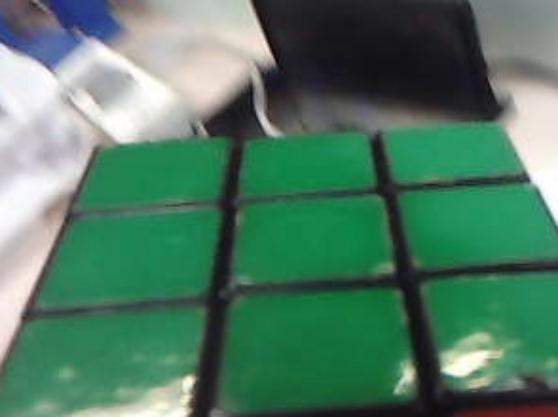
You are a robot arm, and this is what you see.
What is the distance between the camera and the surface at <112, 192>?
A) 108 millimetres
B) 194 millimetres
A)
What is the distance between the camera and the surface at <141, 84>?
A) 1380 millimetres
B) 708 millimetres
B)
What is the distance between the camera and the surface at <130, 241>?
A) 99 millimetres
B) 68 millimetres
A)
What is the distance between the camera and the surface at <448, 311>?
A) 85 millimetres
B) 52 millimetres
A)
